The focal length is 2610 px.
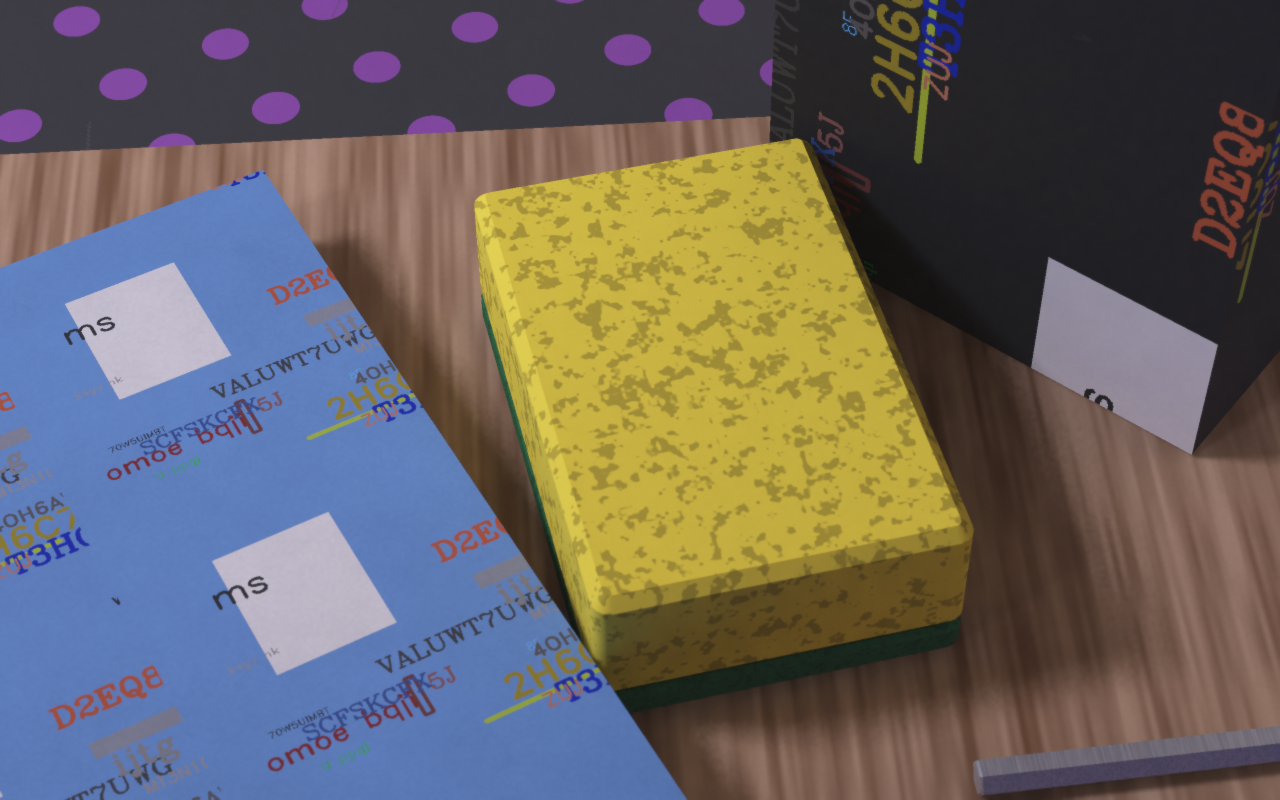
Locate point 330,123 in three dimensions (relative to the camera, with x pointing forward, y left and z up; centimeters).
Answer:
(49.9, 5.9, 5.3)

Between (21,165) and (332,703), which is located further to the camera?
(21,165)

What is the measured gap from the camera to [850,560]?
391 millimetres

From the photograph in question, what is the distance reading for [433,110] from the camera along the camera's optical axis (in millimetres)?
501

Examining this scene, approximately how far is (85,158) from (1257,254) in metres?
0.217

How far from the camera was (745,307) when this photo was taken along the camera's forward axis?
1.389 ft

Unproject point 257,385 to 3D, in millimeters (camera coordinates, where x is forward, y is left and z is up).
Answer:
(431, 63, 2)

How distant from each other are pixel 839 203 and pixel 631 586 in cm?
10.2

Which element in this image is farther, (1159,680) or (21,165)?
(21,165)

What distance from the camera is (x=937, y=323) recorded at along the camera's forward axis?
0.461 metres

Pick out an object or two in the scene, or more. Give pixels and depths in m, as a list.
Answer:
- sponge (718, 426): 0.407 m

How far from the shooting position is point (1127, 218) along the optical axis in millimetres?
415

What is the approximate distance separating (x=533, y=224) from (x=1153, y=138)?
0.104 m

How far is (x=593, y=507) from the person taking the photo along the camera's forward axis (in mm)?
396

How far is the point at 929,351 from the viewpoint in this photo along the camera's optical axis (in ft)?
1.498

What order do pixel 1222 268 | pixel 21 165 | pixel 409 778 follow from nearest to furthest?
pixel 409 778 < pixel 1222 268 < pixel 21 165

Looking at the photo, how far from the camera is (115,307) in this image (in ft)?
1.453

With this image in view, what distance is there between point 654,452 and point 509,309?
3.9cm
